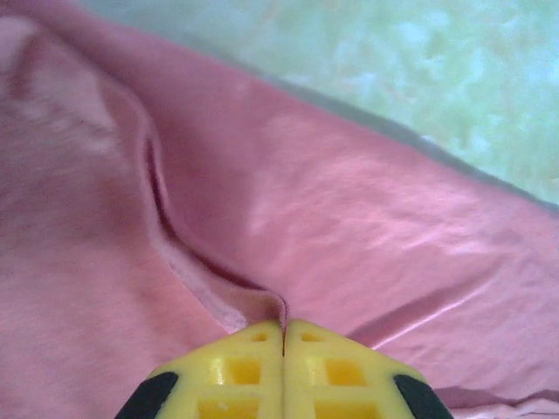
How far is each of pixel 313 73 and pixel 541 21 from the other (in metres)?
0.156

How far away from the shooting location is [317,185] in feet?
0.465

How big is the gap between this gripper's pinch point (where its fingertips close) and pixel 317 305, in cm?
6.5

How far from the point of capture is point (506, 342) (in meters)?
0.242

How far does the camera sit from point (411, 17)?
0.150 meters

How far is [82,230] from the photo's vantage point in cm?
10.7

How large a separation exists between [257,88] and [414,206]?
3.75 inches

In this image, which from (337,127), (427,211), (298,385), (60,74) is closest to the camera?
(298,385)

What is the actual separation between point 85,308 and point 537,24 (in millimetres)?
261

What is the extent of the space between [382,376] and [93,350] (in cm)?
9.7

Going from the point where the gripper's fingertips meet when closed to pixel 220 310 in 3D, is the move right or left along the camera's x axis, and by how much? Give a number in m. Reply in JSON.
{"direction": "left", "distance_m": 0.023}

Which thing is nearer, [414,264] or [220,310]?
[220,310]

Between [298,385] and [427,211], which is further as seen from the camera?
[427,211]

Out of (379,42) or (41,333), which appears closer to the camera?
(41,333)

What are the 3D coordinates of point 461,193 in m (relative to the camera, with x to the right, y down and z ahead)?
(0.097, -0.008, 0.182)

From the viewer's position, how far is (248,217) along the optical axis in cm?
13.1

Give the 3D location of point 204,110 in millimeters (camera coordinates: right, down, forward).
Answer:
(-25, -34, 117)

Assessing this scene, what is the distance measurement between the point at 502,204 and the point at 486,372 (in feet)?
0.398

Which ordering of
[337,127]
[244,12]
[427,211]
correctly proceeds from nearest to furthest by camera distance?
[244,12] < [337,127] < [427,211]

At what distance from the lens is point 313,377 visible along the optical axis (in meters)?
0.069

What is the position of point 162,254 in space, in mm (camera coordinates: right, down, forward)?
(-40, 16, 118)

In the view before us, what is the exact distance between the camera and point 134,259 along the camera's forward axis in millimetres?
115

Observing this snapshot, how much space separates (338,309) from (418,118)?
0.325ft

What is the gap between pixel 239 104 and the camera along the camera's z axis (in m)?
0.122

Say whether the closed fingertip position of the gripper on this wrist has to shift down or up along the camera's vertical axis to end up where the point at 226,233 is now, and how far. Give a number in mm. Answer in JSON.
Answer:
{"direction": "up", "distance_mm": 21}

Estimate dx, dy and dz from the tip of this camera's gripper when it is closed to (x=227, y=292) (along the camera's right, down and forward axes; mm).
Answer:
(-20, 1, 30)

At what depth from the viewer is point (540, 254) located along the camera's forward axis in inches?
9.44
